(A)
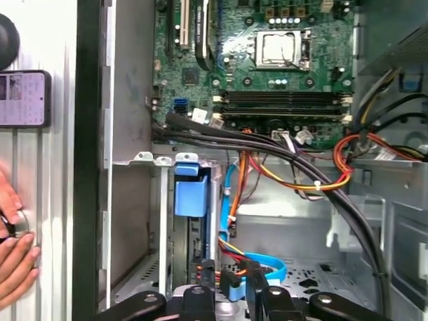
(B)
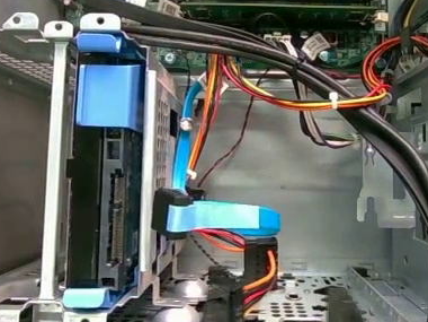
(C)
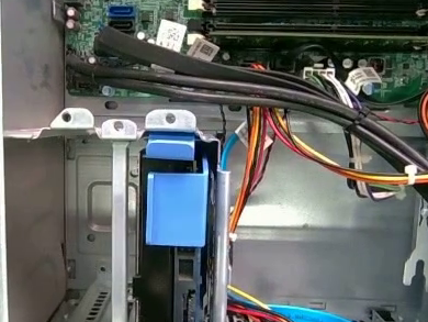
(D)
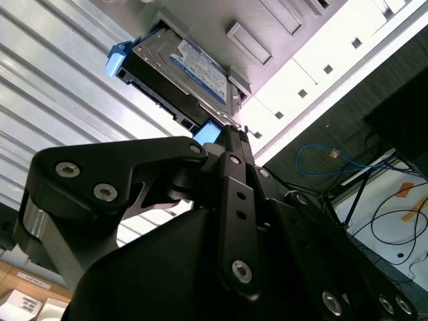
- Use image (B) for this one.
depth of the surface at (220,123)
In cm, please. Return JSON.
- {"value_cm": 34.9}
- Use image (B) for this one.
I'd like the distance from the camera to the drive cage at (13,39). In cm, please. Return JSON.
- {"value_cm": 20.4}
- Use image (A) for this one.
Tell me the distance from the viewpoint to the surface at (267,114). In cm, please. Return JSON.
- {"value_cm": 31.6}
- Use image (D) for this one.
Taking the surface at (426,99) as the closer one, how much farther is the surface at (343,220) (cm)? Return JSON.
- {"value_cm": 34.1}
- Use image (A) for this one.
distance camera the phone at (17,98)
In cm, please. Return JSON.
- {"value_cm": 39.1}
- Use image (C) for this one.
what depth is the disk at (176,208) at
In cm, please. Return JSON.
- {"value_cm": 15.4}
